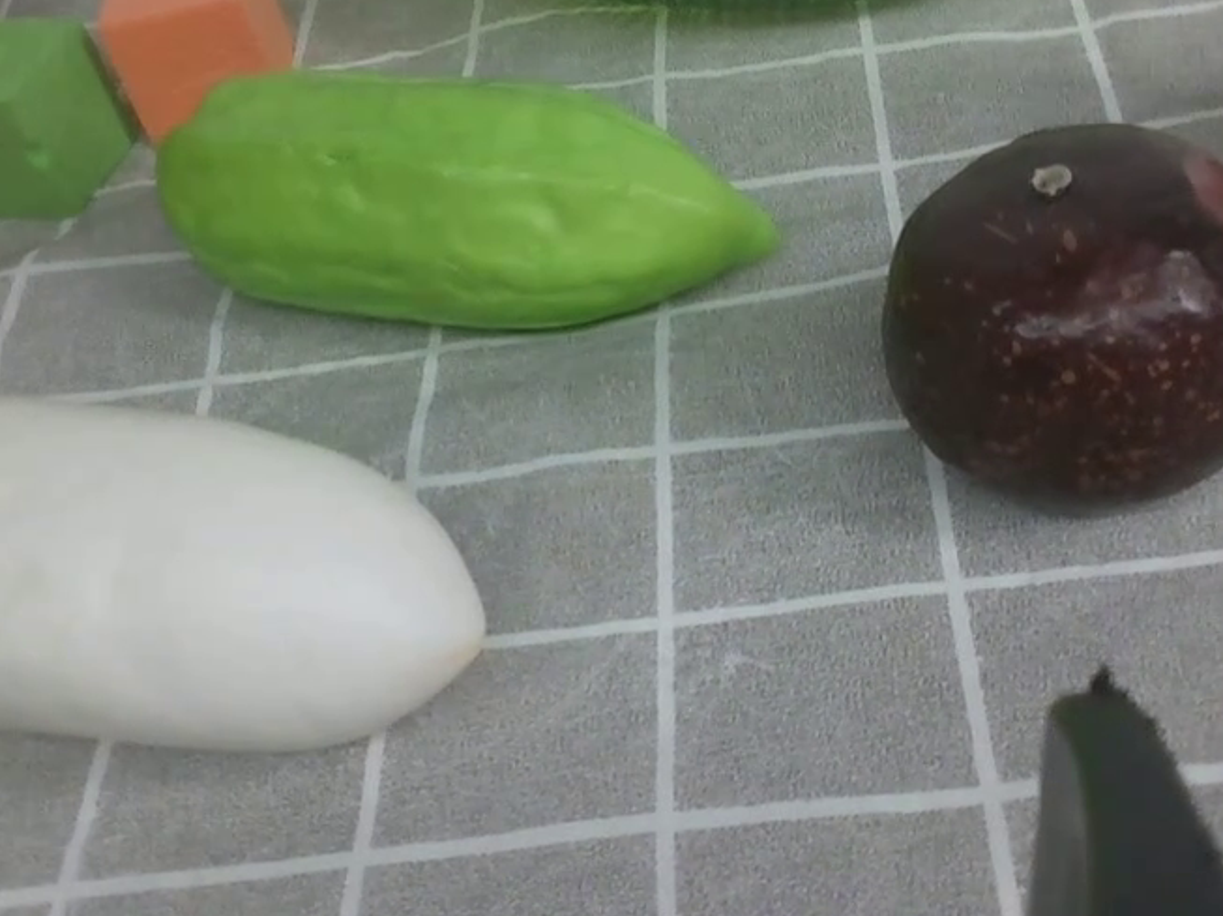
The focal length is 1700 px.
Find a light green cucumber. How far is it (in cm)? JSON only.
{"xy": [463, 203], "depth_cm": 31.4}
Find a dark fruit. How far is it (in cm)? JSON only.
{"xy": [1087, 300], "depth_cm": 25.3}
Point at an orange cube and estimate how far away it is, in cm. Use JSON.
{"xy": [188, 25], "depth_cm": 40.2}
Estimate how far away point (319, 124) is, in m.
0.33
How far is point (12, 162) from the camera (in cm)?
40.2
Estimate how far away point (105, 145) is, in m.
0.42
